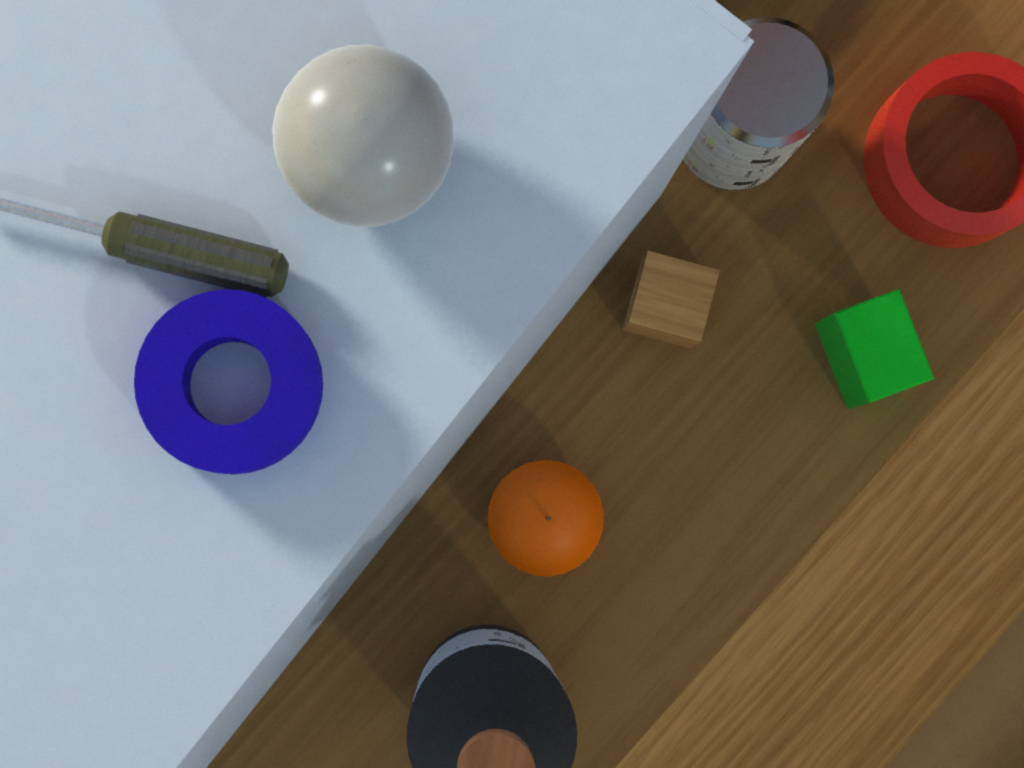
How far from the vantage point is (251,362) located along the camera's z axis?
654 millimetres

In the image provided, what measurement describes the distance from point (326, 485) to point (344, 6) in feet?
0.59

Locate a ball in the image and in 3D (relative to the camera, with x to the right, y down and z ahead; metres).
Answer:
[363,135], at (-0.050, -0.084, 0.597)

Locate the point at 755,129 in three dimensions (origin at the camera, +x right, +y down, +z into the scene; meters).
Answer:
(0.120, -0.126, 0.868)

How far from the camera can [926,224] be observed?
0.95m

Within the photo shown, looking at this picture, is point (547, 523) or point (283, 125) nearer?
point (283, 125)

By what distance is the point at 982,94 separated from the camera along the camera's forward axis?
0.98 m

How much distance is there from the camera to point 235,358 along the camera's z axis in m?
0.65

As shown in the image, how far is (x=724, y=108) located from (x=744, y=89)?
1.4cm

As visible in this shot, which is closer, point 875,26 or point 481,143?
point 481,143

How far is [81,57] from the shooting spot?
661mm

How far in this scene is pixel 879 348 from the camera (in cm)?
92.9

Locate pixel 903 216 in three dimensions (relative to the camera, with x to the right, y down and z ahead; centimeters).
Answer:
(21.5, -9.2, 96.5)

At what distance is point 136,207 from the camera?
2.156 feet

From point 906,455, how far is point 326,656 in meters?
1.03

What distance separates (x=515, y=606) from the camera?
969mm

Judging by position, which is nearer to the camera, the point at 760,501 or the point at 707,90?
the point at 707,90

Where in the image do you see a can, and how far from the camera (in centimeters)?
(764, 107), 86.9 centimeters

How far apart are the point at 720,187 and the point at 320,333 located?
389 millimetres
